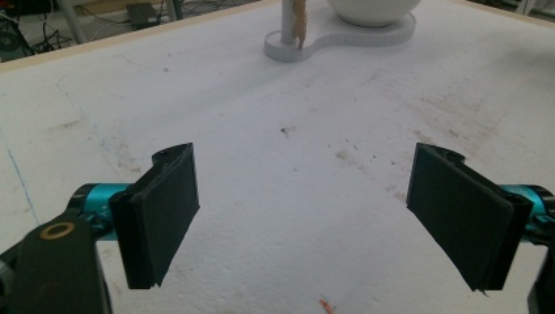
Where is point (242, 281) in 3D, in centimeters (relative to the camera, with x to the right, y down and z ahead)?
(-1.8, 6.5, 14.8)

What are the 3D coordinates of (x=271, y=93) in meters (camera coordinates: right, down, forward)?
(-0.006, -0.062, 0.276)

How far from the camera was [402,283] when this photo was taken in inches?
5.93

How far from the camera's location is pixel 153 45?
1.126 ft

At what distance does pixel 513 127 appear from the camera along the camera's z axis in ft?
0.84

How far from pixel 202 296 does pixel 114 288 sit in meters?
0.04

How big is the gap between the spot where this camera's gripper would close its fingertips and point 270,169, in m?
0.09

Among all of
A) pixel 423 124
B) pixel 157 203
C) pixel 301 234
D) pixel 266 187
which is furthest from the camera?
pixel 423 124

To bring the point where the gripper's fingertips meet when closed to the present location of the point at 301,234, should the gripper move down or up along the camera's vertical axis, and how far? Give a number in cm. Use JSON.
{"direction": "down", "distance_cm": 3.9}

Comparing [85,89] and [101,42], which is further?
[101,42]

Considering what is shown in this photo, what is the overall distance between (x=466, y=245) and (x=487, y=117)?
0.24 meters

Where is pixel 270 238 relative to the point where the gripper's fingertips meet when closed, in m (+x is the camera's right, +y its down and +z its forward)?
(-0.014, 0.040, 0.053)

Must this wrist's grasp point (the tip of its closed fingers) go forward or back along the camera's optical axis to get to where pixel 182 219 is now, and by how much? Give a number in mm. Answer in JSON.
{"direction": "back", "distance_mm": 23}

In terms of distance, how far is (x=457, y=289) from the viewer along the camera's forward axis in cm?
14.9

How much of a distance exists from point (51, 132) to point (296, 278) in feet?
0.72

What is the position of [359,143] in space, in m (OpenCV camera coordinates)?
(0.066, -0.011, 0.230)

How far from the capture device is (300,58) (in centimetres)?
32.4

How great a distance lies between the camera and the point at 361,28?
37.1 cm

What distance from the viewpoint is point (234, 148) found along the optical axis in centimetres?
21.9

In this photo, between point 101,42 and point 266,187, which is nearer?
point 266,187

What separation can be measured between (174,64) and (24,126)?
0.14m

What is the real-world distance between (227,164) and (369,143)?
11.5cm

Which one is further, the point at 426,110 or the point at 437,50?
the point at 437,50

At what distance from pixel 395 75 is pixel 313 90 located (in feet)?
0.34

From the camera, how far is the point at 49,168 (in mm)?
197

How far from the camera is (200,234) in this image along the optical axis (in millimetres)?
166

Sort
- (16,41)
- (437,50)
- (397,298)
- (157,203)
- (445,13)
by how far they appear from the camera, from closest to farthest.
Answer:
(157,203) → (397,298) → (437,50) → (445,13) → (16,41)
